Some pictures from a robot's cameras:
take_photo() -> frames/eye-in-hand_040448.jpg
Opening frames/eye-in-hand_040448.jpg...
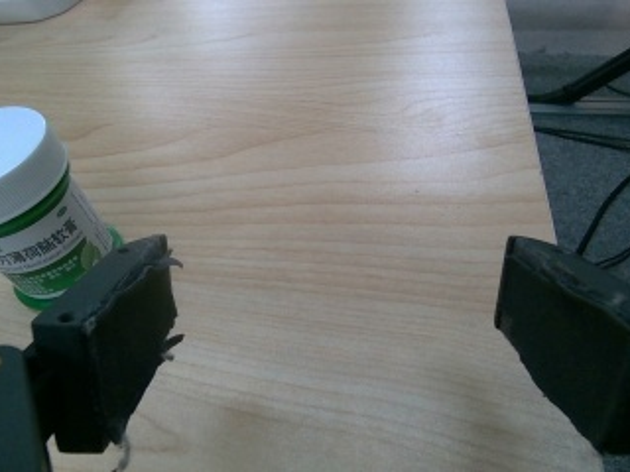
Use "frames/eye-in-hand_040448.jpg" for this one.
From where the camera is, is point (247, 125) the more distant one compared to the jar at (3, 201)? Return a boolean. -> True
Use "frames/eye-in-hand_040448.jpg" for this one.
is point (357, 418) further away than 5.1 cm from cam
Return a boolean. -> True
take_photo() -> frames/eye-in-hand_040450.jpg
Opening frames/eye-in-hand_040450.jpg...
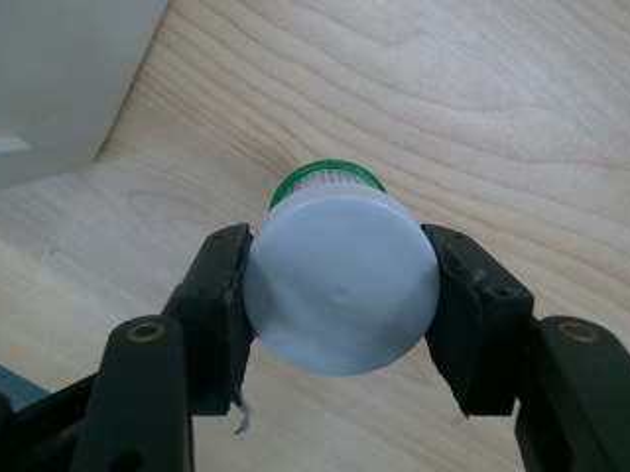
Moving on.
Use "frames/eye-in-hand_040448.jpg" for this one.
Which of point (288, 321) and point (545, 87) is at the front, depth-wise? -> Point (288, 321).
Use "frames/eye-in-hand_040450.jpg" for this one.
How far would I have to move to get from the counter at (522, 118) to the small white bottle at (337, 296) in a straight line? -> 15.0 cm.
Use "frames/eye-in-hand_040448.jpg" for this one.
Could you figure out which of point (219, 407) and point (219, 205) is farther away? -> Point (219, 205).
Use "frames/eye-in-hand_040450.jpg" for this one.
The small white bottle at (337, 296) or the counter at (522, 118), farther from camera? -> The counter.
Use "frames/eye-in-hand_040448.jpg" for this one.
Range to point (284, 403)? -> 11.4 cm.
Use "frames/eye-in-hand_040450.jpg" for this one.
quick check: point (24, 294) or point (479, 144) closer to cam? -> Point (479, 144).
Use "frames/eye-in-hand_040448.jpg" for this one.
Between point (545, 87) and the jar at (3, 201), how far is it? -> 157.2 cm.
